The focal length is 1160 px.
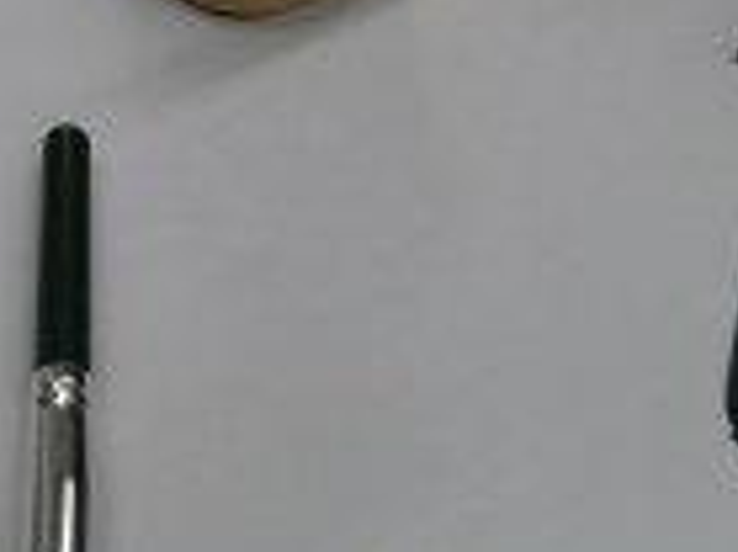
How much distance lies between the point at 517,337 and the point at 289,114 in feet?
0.271

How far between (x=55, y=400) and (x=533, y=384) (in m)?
0.104

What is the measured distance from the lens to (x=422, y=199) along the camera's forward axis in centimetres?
29.5

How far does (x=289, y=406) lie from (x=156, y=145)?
0.262ft

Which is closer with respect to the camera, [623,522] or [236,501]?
[236,501]

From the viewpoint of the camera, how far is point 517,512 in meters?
0.242

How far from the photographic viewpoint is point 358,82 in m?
0.321

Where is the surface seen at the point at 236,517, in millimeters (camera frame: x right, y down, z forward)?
(-26, 45, 223)

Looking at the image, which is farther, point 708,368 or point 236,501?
point 708,368

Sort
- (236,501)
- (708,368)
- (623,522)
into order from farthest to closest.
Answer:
1. (708,368)
2. (623,522)
3. (236,501)

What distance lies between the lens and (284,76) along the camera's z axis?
31.6cm

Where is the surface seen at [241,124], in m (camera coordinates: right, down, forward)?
(-0.033, -0.039, 0.298)

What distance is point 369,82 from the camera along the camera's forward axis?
322mm

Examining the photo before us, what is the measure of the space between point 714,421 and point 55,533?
0.144 m

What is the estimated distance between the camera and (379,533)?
23.0 cm

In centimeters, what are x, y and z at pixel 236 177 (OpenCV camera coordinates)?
(-3.3, -2.4, 28.5)

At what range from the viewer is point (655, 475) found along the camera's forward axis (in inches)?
10.13

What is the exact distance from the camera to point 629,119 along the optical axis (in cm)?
33.7

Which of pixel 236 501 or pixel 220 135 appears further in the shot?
pixel 220 135

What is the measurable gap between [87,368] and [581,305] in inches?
4.64

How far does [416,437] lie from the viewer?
0.247 meters

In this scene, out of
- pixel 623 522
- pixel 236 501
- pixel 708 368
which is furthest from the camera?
pixel 708 368

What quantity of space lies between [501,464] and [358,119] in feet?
0.341
